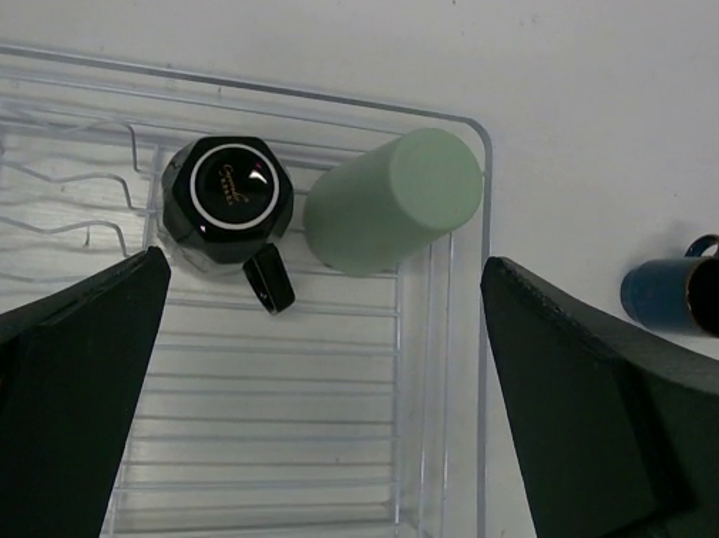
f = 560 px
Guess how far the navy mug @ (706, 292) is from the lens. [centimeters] 46.0 cm.
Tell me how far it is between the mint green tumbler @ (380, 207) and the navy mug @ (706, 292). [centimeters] 32.4 cm.
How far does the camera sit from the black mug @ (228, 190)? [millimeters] 292 mm.
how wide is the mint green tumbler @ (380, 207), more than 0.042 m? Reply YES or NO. YES.
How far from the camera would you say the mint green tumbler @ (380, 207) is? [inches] 12.5 in.
